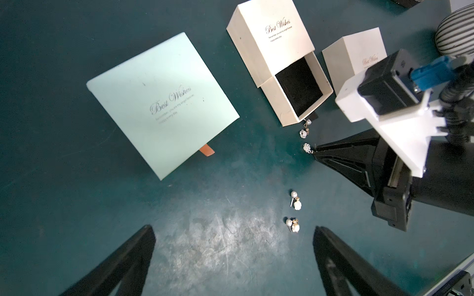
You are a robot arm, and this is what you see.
How wide must the gripper open to fit around the closed mint box at x=162, y=102? Roughly is fine.
=> 4 inches
Which would the camera see as farther away: the closed mint box at x=162, y=102 or the pearl earrings at x=298, y=205?
=> the pearl earrings
